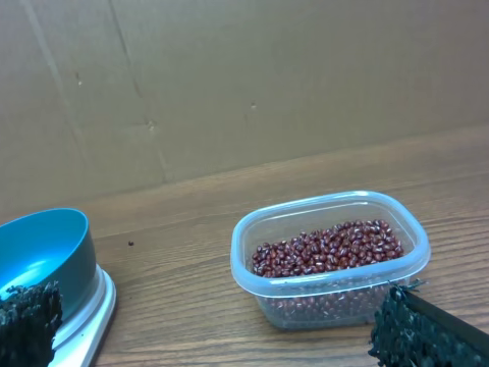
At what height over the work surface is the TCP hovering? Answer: Approx. 0.181 m
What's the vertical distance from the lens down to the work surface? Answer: Approx. 0.252 m
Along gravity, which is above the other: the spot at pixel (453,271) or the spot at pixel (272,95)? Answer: The spot at pixel (272,95)
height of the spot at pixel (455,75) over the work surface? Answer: Approx. 0.090 m
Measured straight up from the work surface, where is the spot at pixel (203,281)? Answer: Approx. 0.000 m
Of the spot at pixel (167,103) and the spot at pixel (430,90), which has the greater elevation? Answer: The spot at pixel (167,103)
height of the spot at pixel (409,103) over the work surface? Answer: Approx. 0.058 m
